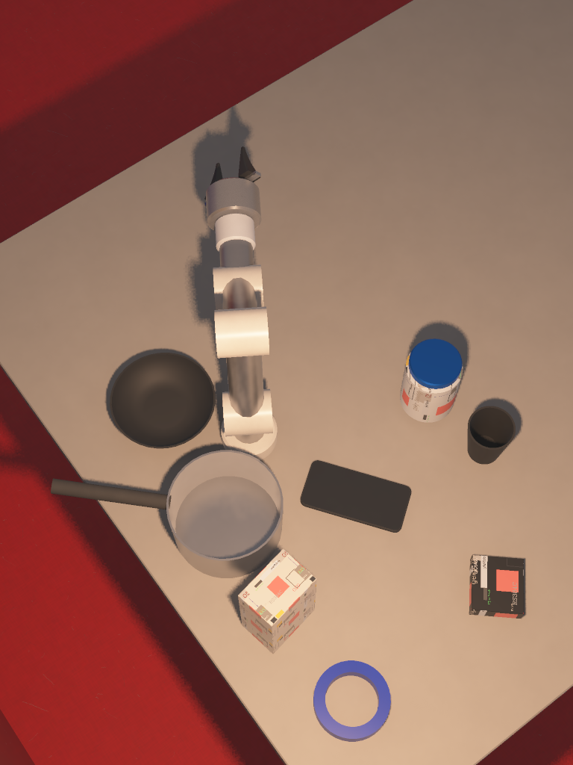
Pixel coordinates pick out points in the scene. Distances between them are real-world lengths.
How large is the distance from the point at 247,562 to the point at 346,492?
20.3cm

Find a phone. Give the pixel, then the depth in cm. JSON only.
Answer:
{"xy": [356, 496], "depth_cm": 184.3}

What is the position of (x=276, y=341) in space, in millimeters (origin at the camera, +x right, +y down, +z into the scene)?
(-16, -66, 1968)

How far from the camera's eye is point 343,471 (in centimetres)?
186.0

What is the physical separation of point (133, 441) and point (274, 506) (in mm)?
240

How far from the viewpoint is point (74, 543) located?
2.605 metres

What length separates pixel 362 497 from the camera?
1.842 meters

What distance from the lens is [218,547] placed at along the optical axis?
1.812 m

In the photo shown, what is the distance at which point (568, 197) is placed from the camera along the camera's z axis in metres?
2.090

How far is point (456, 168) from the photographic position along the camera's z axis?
6.946ft

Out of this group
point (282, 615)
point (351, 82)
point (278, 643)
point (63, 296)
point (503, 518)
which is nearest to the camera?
point (282, 615)

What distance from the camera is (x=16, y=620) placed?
8.306 ft

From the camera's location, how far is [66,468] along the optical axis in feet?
8.796

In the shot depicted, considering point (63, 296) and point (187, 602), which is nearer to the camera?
point (187, 602)

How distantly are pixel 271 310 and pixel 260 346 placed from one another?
0.355 metres

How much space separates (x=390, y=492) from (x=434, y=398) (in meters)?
0.160

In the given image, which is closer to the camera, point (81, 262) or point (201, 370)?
point (201, 370)

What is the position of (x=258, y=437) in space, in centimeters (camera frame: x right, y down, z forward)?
(-4.3, 8.4, 184.3)
